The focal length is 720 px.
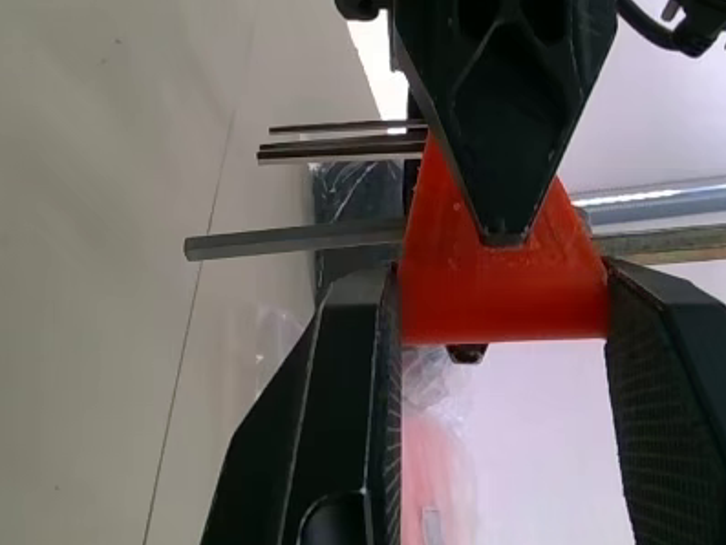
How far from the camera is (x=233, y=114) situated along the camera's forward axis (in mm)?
442

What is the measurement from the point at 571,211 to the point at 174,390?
10.19 inches

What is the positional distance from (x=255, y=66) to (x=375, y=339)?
44.9cm

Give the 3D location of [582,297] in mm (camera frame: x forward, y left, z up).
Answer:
(90, -27, -3)

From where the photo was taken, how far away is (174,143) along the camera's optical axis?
36.0 cm

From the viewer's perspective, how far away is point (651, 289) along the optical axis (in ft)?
0.266

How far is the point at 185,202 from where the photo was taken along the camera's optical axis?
0.361 meters

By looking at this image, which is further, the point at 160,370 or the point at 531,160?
the point at 160,370

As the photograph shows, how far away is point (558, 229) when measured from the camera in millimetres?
95

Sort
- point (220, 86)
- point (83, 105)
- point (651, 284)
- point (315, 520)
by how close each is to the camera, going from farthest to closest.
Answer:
point (220, 86) > point (83, 105) > point (651, 284) > point (315, 520)

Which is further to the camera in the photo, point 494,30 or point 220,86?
point 220,86

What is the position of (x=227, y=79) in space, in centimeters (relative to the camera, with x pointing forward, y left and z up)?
(44.0, 8.3, 11.9)

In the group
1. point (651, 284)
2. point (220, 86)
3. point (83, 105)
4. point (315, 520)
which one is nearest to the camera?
point (315, 520)

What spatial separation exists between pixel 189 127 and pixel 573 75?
327mm

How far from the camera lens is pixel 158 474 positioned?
0.989ft

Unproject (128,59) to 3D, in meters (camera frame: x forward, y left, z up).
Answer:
(0.330, 0.107, 0.098)

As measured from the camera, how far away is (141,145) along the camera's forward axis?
0.329 m

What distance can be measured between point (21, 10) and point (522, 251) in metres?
0.235

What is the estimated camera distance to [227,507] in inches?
2.48

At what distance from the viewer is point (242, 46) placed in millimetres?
474

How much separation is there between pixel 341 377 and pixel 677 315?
3.5 cm

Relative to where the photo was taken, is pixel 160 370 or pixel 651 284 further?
pixel 160 370
